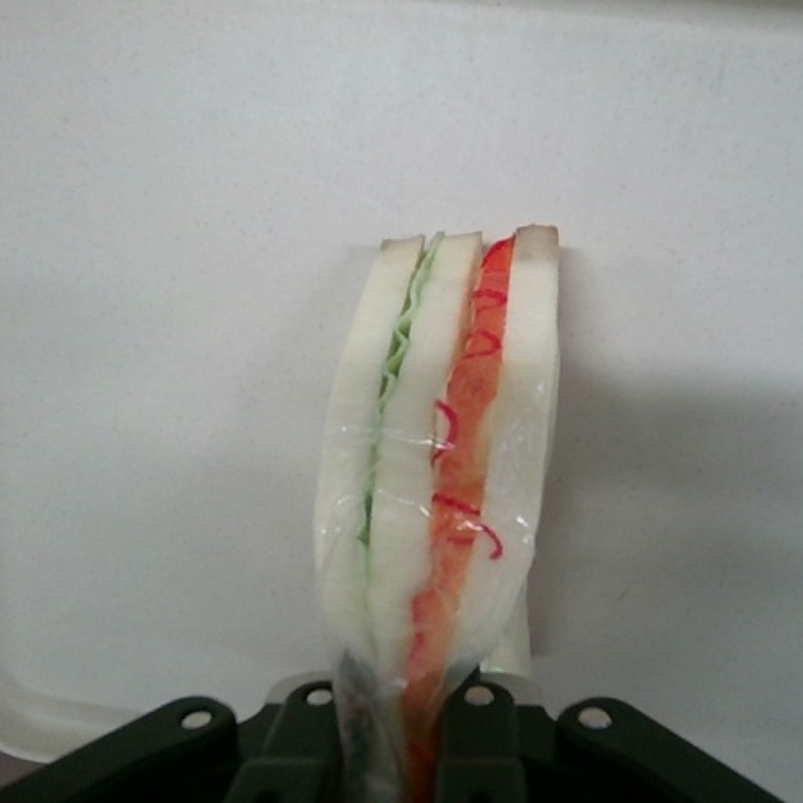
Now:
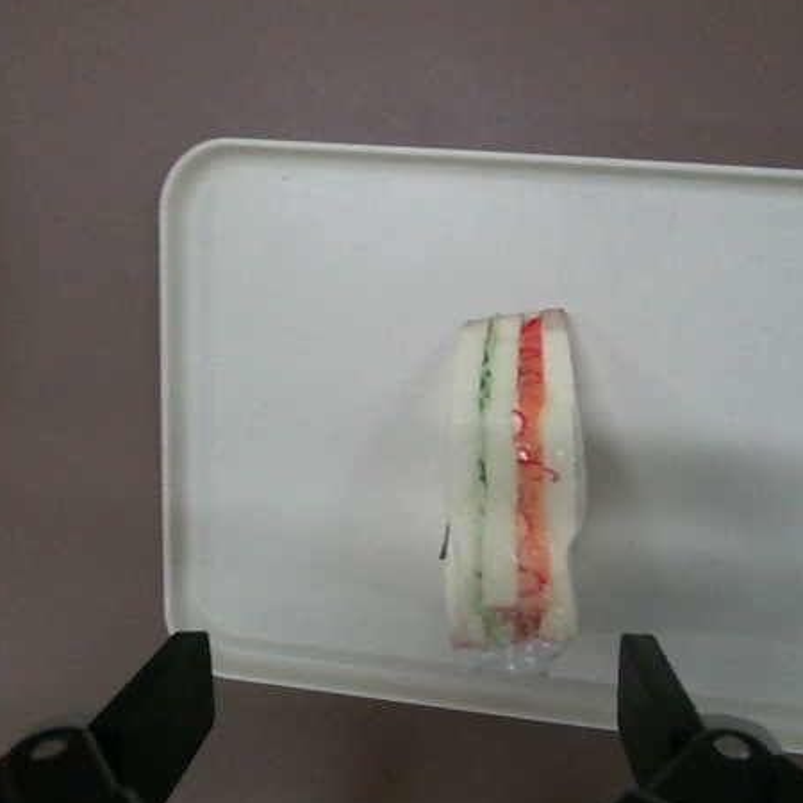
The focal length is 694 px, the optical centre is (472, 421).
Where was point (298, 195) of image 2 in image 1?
[109, 22]
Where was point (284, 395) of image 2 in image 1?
[102, 350]
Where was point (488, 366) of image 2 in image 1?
[408, 318]
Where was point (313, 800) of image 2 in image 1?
out of view
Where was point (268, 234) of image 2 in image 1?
[64, 88]
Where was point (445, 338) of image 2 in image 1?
[346, 267]
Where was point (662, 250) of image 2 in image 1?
[700, 132]
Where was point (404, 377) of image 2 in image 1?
[283, 328]
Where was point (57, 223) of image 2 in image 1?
out of view
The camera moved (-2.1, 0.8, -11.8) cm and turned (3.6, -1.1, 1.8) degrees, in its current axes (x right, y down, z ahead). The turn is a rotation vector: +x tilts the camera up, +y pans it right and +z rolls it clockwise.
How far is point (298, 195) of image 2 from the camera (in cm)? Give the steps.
Match in image 1: (109, 22)
Lens distortion: small
Corrected for the turn = (109, 22) rotated by (-3.6, 1.1, -1.8) degrees = (126, 92)
Disparity in x = 126 − 298 = -172 px
Pixels from centre = 126 − 472 = -346 px
Depth = (focal length × move right − pixels from centre × move ahead) ÷ disparity = (694 × (-2.1) − (-346) × (-11.8)) ÷ (-172) = (-1457.4 − 4082.8) ÷ (-172) = -5540.2 ÷ (-172) = 32.2 cm
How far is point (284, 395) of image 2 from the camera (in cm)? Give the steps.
Match in image 1: (102, 350)
Lens distortion: small
Corrected for the turn = (102, 350) rotated by (-3.6, 1.1, -1.8) degrees = (119, 406)
Disparity in x = 119 − 284 = -165 px
Pixels from centre = 119 − 472 = -353 px
Depth = (focal length × move right − pixels from centre × move ahead) ÷ disparity = (694 × (-2.1) − (-353) × (-11.8)) ÷ (-165) = (-1457.4 − 4165.4) ÷ (-165) = -5622.8 ÷ (-165) = 34.1 cm
